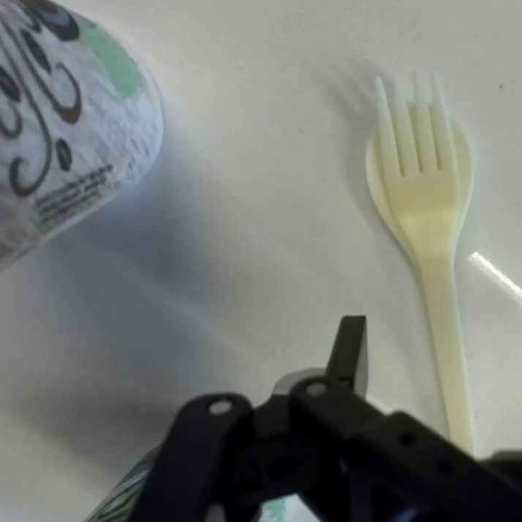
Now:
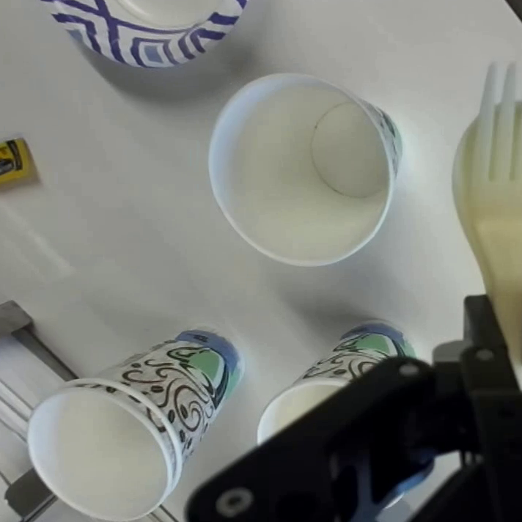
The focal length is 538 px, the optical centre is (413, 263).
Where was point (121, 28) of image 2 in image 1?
out of view
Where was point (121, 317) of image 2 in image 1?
out of view
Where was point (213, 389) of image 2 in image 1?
out of view
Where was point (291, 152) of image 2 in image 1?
out of view
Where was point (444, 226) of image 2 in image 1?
[277, 221]
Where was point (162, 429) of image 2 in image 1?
out of view
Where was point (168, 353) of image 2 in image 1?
out of view
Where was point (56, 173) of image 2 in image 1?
out of view
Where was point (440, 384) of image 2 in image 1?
on the gripper
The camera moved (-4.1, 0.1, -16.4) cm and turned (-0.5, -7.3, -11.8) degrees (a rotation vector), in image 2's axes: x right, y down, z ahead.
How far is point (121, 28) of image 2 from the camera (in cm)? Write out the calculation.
In image 1: out of view, so can't triangulate
Depth by eye: about 32.8 cm
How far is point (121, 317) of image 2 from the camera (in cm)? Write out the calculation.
In image 1: out of view, so can't triangulate
Depth by eye: about 41.8 cm
